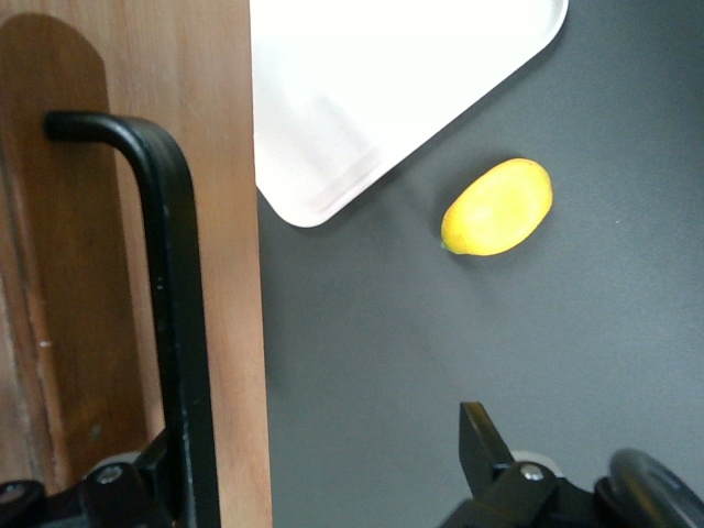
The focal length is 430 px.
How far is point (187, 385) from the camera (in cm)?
10.8
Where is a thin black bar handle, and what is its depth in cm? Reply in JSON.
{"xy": [152, 153], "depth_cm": 9.7}
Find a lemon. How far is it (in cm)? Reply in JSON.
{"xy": [502, 208], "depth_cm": 29.2}
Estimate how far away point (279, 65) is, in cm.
34.9
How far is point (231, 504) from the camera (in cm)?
17.2
